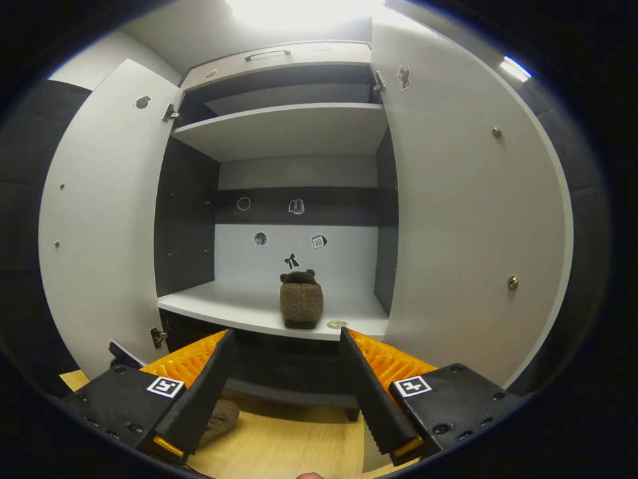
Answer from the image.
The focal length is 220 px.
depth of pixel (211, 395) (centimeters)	6.8
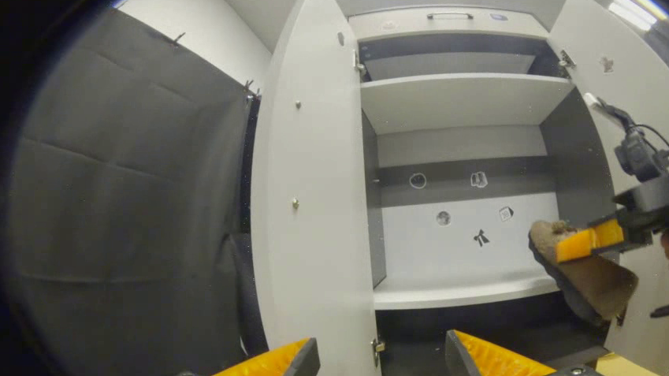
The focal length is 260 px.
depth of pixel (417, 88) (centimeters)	49.4
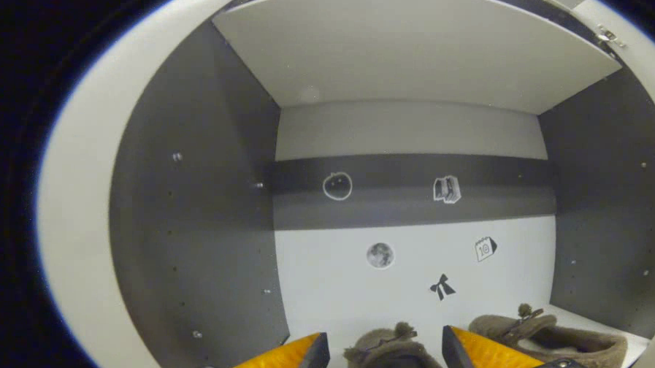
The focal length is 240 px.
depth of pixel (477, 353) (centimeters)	6.9
